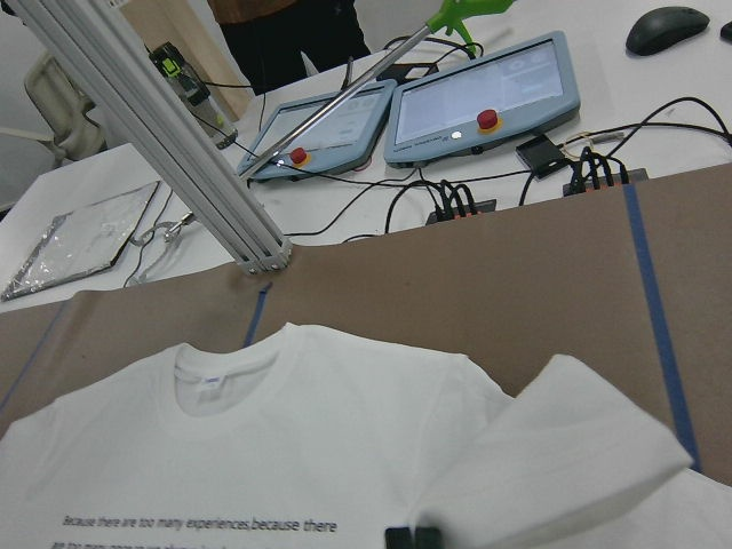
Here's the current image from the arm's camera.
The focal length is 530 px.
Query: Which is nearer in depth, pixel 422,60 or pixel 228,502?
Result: Pixel 228,502.
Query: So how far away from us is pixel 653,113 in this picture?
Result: 68.4 centimeters.
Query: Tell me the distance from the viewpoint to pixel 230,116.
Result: 121.8 centimeters.
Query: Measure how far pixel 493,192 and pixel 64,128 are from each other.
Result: 226.5 centimeters.
